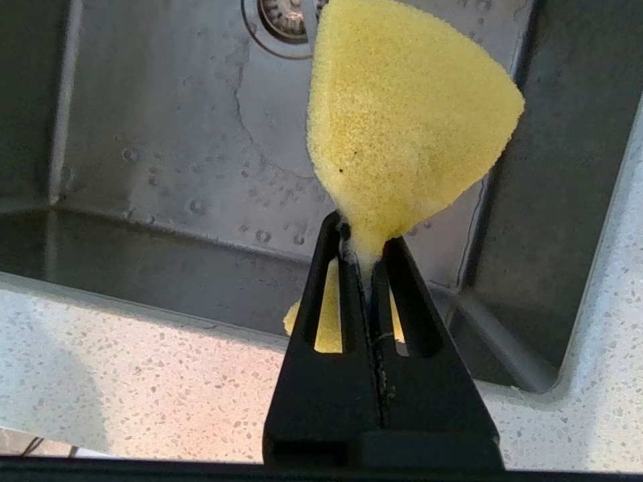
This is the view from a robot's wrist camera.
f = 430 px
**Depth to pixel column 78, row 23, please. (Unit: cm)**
46.2cm

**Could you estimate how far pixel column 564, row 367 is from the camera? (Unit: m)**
0.276m

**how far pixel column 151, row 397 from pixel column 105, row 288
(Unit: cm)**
8.4cm

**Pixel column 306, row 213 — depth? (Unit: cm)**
46.6cm

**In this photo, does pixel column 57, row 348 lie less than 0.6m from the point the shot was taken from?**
Yes

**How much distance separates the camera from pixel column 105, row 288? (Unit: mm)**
304mm

